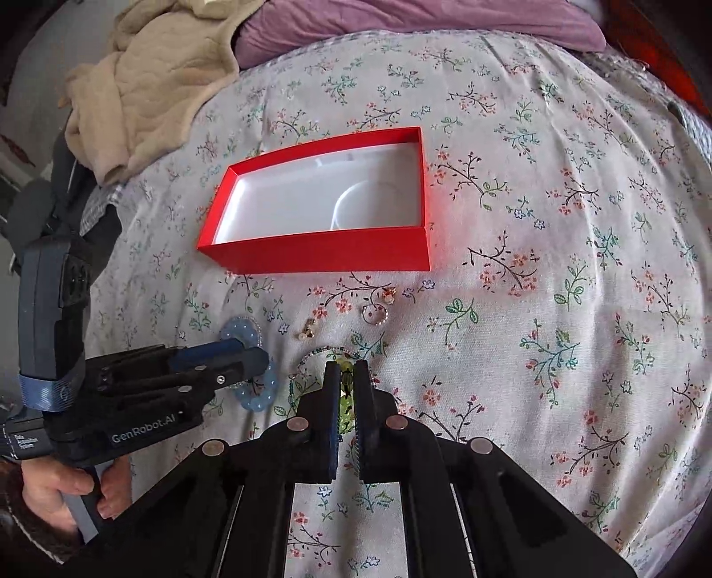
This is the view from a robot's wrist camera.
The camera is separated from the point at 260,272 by 24.0 centimetres.
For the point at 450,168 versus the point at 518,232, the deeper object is the point at 450,168.
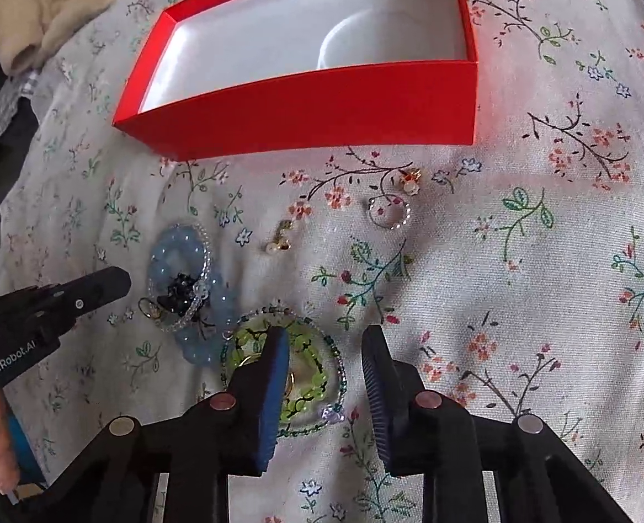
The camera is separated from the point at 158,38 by 16.3 centimetres.
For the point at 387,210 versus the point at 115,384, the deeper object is the point at 115,384.
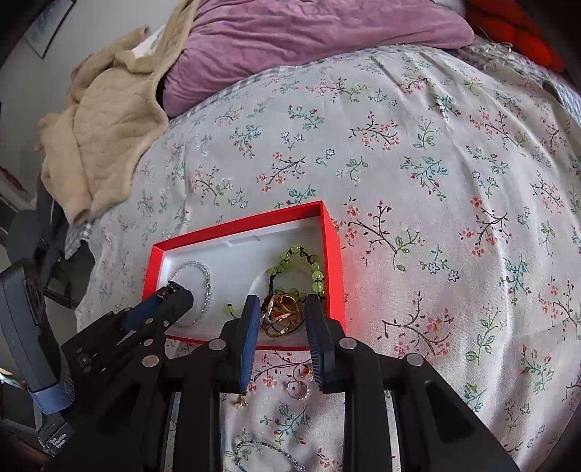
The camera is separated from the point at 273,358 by 16.6 centimetres.
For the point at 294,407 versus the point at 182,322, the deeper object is the point at 182,322.
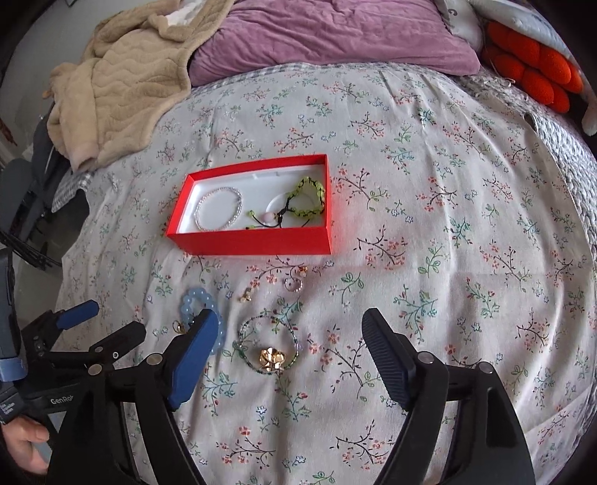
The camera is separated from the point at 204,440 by 16.7 centimetres.
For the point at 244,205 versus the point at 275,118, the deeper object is the point at 275,118.
